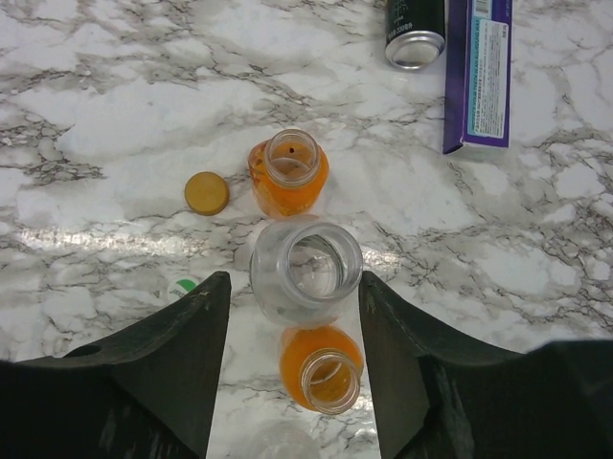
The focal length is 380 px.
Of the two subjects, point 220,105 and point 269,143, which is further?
point 220,105

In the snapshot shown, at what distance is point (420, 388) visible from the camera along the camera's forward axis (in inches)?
2.73

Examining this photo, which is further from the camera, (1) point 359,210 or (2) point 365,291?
(1) point 359,210

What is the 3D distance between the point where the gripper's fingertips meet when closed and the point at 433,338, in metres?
0.076

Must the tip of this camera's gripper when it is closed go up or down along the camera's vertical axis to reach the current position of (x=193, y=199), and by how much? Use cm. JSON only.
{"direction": "up", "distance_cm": 4.9}

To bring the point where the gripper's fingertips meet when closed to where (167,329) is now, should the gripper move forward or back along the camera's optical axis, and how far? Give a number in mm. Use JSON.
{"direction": "back", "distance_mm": 60}

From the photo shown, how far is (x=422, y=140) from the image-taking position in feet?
1.270

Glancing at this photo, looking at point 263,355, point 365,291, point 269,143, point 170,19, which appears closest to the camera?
point 365,291

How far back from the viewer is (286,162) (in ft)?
0.828

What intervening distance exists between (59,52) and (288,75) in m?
0.217

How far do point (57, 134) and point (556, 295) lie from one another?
1.691 ft

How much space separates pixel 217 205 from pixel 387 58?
23.4 cm

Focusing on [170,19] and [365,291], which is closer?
[365,291]

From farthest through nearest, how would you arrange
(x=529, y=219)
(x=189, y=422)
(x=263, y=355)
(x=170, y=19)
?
(x=529, y=219) > (x=170, y=19) > (x=263, y=355) > (x=189, y=422)

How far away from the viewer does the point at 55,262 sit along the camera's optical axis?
33.0 cm

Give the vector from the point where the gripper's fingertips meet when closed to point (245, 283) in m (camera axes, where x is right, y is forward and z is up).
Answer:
(-0.053, 0.200, -0.029)

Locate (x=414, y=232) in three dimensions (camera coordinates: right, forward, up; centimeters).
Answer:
(10.5, 37.5, -0.1)

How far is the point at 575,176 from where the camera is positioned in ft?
1.330

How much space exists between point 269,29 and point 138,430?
394 millimetres

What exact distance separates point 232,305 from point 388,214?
0.570 feet

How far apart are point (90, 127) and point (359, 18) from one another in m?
0.291

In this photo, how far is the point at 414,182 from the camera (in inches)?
14.99

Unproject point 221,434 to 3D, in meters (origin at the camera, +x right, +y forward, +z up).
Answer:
(-0.078, 0.332, -0.181)

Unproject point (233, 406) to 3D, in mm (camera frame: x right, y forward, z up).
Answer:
(-68, 336, -158)

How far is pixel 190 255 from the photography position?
0.346 m

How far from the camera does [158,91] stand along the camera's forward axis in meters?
0.358

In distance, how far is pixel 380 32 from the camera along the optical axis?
395 mm
